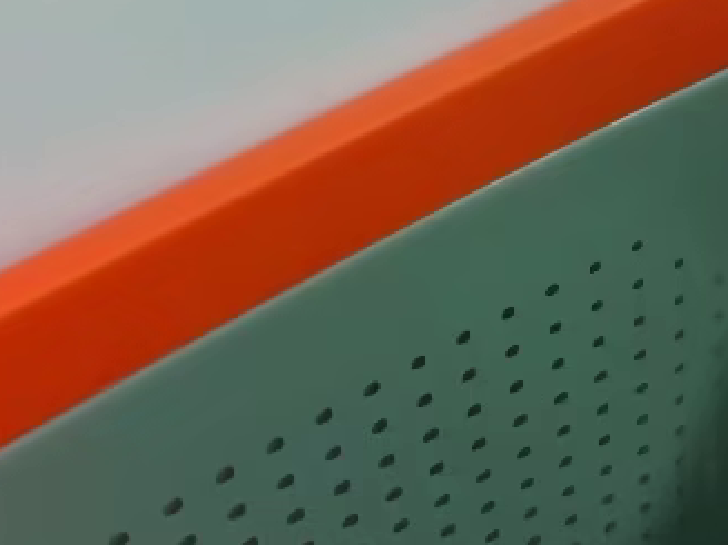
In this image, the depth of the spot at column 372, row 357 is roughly 9.1 in.
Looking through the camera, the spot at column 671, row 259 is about 10.4 in away.
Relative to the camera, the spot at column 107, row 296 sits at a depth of 7.7 in.
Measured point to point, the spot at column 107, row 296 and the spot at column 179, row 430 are 1.2 in apart.
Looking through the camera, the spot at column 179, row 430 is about 8.5 in away.
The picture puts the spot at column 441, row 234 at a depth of 8.9 in.
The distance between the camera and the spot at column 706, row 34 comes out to 9.2 in.
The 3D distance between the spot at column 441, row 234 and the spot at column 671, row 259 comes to 2.4 in.
